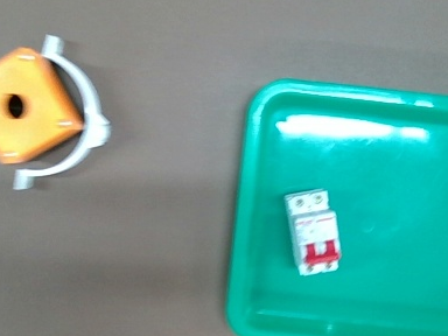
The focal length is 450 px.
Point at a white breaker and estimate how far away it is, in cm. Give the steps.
Location: (315, 237)
Endpoints: (308, 192), (321, 272)
Size in the image = √((321 − 308)² + (272 − 192)²) = 81 px
Real size ≈ 7.7 cm
Distance from the camera = focal length × real size / size in the image = 450 × 7.7 / 81 = 42.8 cm
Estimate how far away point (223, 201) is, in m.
0.468
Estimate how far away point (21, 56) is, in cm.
38.7
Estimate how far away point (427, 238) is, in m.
0.467
